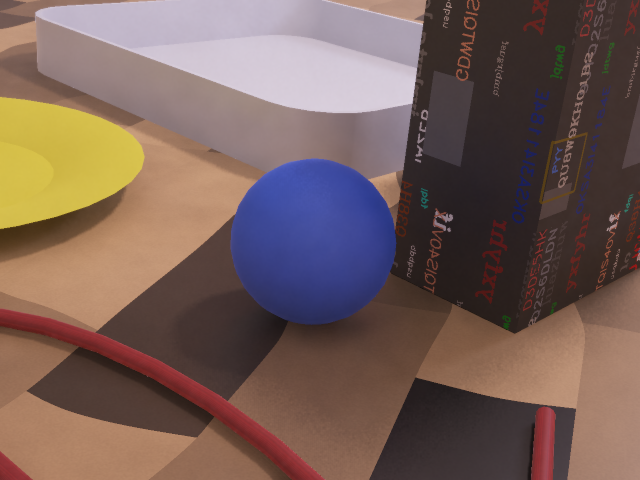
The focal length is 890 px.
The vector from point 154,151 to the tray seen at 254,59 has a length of 0.227 metres.
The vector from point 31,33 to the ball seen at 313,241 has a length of 0.501 metres.
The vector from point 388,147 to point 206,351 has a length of 0.202 metres.
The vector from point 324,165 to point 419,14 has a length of 0.703 metres.
